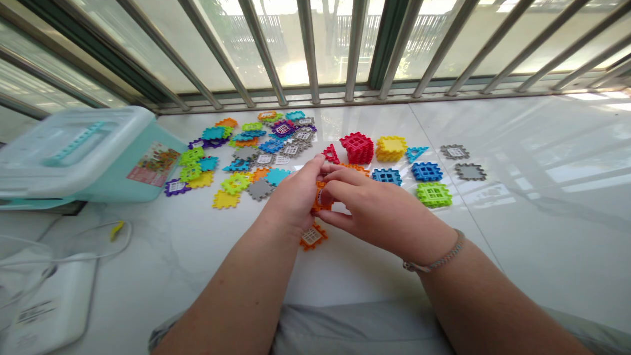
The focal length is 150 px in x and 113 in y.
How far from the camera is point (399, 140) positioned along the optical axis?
0.321 m

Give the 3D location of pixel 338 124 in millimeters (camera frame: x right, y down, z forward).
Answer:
(1174, -3485, 7684)

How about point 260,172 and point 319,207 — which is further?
point 260,172

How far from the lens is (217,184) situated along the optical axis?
0.355 metres

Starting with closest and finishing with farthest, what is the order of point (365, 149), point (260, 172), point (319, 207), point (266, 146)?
point (319, 207) < point (365, 149) < point (260, 172) < point (266, 146)

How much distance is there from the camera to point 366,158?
1.060 feet

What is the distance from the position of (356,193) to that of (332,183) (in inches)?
1.60

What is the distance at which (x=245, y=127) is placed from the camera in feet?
1.431

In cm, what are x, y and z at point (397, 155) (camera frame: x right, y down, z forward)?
(17.7, -6.3, 32.2)

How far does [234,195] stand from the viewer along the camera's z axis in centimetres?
33.1

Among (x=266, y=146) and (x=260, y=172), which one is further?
(x=266, y=146)

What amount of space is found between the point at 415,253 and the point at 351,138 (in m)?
0.260

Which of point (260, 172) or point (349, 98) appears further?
point (349, 98)

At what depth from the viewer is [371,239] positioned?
15.7 cm

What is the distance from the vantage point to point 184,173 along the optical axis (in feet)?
1.227

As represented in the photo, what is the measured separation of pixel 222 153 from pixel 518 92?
2.763 ft

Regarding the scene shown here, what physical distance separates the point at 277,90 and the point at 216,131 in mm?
218

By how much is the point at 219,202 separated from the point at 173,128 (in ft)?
1.367

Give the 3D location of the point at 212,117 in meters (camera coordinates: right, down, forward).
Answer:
(-0.312, -0.245, 0.506)

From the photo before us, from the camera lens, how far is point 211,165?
37.2 cm

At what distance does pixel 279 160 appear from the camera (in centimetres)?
37.4

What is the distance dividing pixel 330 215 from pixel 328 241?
0.105 metres

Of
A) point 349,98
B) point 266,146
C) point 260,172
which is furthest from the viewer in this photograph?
point 349,98
